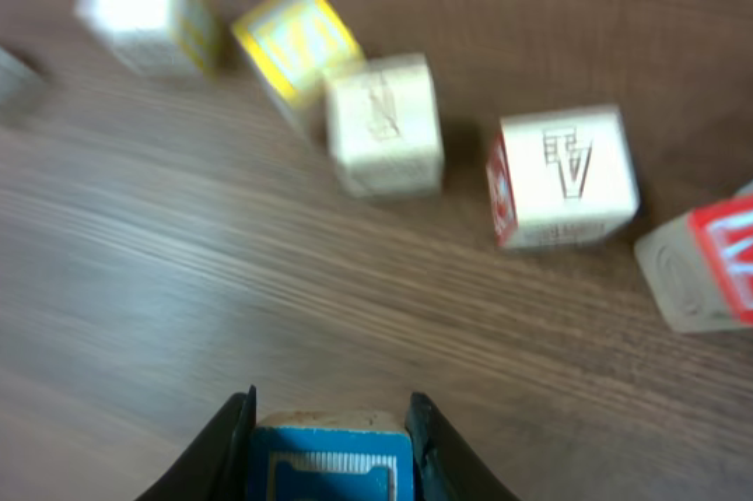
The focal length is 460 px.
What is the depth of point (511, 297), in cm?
14.4
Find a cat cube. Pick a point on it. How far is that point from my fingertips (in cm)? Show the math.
Where the fingertips would meet: pixel (332, 417), depth ≈ 9.5 cm
Cat cube: pixel (296, 39), depth ≈ 13.7 cm
Forward = object depth - fingertip depth = 13.7 - 9.5 = 4.2 cm
Right of the fingertips ≈ -1.1 cm
Down from the fingertips ≈ -9.9 cm
Total distance = sqrt(forward^2 + right^2 + down^2) = sqrt(4.2^2 + (-1.1)^2 + (-9.9)^2) = 10.8 cm
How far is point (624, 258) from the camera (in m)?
0.141
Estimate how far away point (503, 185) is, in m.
0.128
